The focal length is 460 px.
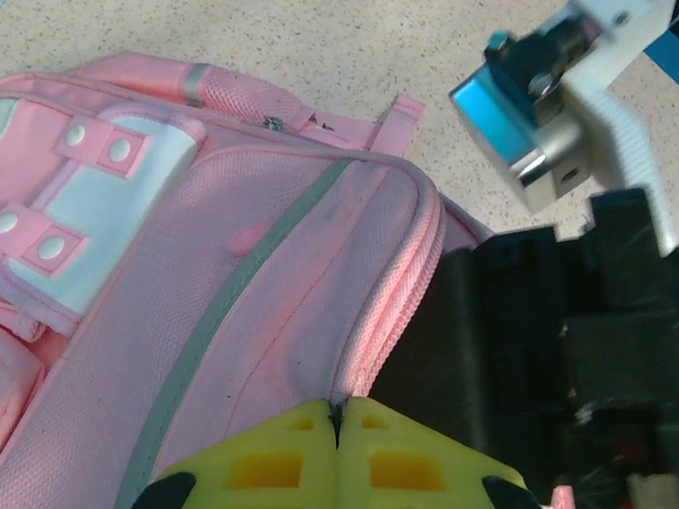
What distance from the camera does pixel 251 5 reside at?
418 mm

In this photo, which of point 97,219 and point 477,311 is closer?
point 477,311

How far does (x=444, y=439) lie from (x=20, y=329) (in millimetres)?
204

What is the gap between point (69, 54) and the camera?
37.3 cm

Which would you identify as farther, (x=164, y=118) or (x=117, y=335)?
(x=164, y=118)

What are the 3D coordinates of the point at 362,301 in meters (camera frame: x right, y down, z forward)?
(0.005, 0.011, 0.106)

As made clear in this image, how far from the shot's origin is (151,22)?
395 mm

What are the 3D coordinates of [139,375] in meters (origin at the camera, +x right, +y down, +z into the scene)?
(-0.069, 0.041, 0.154)

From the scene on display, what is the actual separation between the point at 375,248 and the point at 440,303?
0.02m

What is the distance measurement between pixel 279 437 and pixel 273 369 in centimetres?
4.2

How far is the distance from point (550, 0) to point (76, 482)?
0.57 meters

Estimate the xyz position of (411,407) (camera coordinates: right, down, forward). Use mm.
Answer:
(18, 37, 111)

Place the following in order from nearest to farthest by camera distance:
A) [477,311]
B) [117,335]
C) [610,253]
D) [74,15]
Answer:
1. [610,253]
2. [477,311]
3. [117,335]
4. [74,15]

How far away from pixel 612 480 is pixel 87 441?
156mm

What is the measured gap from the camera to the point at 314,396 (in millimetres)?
99

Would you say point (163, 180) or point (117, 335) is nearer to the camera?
point (117, 335)

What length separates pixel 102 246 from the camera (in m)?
0.21

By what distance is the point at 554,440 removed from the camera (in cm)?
10.0

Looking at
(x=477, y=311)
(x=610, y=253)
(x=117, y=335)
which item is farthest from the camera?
(x=117, y=335)

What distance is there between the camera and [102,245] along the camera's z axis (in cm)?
21.0

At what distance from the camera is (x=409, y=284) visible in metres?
0.11

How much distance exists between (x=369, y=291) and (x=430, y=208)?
28 millimetres

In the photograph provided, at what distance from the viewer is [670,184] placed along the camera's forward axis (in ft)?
1.39
